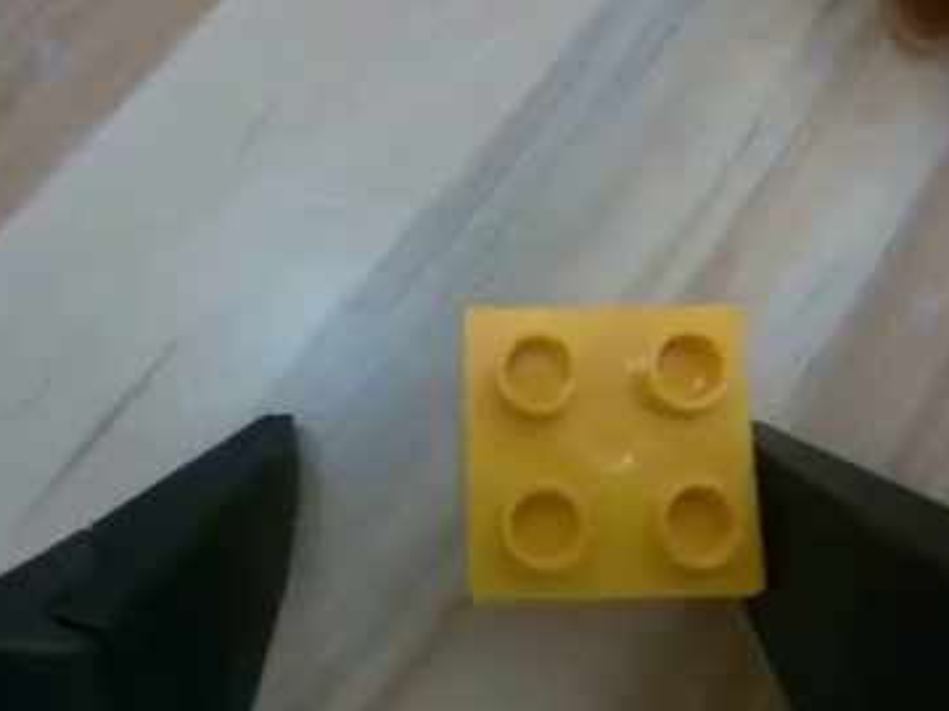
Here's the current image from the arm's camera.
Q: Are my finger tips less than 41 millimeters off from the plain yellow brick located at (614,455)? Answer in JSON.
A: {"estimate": true}
